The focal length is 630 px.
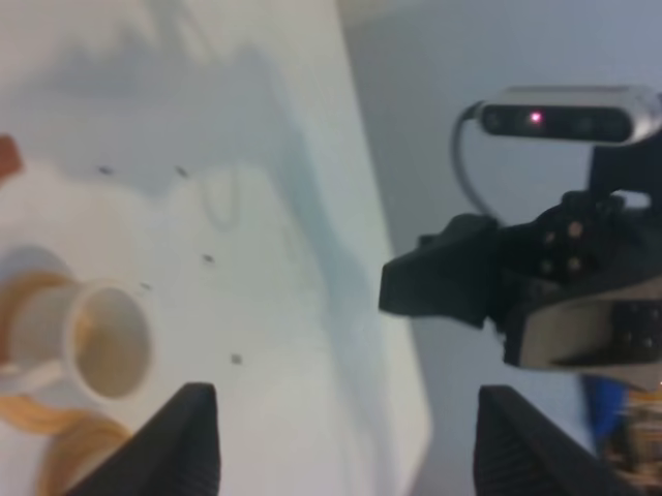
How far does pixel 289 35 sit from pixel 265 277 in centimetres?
23.4

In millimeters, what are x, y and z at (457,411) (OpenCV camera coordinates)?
(172, 225, 845)

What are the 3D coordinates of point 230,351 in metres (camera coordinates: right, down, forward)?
(-0.060, 0.066, 0.385)

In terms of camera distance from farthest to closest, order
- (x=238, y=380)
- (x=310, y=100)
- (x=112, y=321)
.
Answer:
(x=310, y=100)
(x=238, y=380)
(x=112, y=321)

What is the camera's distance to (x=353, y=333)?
589 mm

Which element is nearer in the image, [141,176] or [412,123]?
[141,176]

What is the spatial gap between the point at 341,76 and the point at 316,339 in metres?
0.305

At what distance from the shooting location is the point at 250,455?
1.273ft

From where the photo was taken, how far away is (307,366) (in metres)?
0.486

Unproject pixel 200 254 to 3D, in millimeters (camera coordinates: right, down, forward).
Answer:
(-76, 7, 373)

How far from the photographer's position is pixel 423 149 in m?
0.776

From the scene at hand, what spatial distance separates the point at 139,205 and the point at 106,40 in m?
0.083

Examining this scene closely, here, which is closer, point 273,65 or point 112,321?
point 112,321

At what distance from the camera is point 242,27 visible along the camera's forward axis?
0.467 m

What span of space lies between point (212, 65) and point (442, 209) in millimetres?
438

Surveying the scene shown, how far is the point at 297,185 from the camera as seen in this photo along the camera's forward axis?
0.522 m

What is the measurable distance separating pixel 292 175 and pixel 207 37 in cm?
13.7

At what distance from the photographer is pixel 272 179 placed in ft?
1.573

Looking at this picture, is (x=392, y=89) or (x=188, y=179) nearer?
(x=188, y=179)

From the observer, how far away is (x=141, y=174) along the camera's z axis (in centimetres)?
33.1

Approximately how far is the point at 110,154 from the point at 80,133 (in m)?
0.020

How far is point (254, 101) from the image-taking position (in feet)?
1.544

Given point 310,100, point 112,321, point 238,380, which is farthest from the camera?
point 310,100
